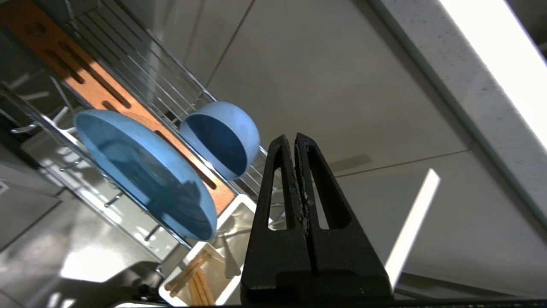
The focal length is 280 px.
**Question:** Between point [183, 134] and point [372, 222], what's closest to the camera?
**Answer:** Point [372, 222].

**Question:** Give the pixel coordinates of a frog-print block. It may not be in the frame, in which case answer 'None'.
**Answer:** None

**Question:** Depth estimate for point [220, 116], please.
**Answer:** 0.364 m.

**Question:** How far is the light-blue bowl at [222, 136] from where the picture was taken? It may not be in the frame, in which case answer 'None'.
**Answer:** 0.400 m.

